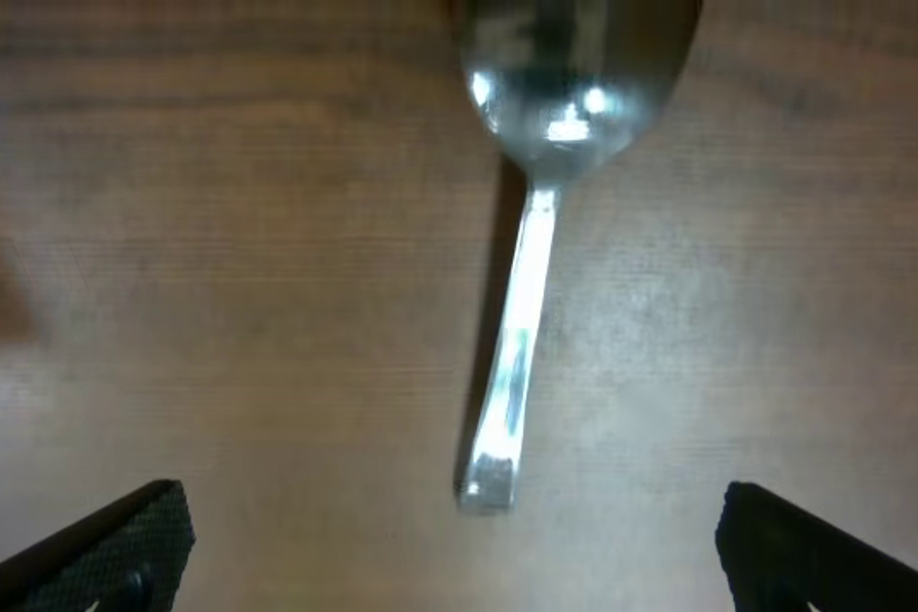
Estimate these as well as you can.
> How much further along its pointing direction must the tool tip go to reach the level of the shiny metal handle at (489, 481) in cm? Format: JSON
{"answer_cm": 6.9}
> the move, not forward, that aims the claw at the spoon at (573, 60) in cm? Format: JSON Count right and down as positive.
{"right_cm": 2.2, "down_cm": -7.0}
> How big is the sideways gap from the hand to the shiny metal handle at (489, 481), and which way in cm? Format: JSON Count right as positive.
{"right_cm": 1.3}
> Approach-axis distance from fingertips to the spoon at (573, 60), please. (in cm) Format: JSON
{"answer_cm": 3.6}
